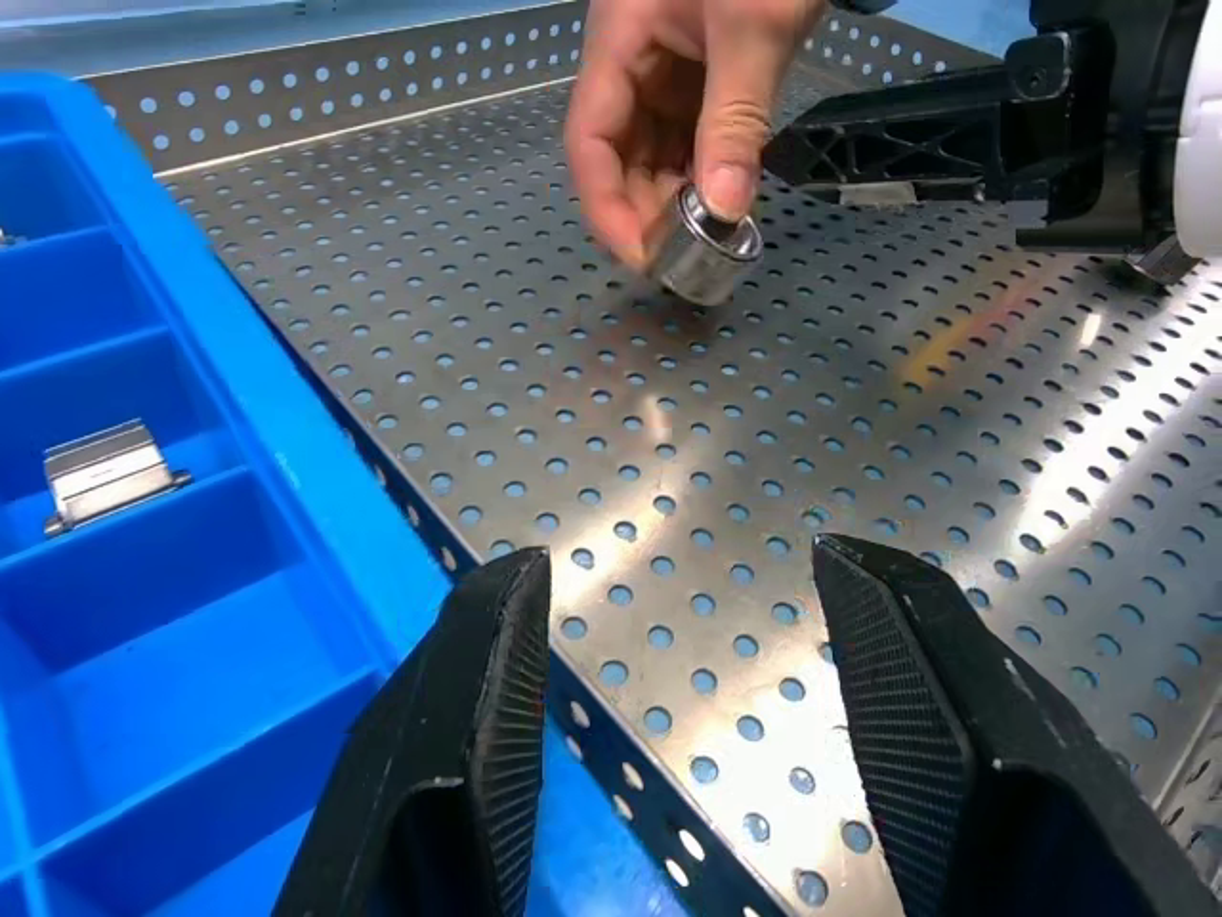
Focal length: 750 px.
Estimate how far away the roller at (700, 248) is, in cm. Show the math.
Physical span ≈ 3.2 cm
Endpoints: (661, 226), (742, 272)
Apparent span = √((742 − 661)² + (272 − 226)²) = 93 px
Distance = focal length × physical span / apparent span = 750 × 3.2 / 93 = 25.8 cm
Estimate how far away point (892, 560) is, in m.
0.090
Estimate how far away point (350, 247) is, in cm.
30.8
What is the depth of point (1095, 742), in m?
0.063
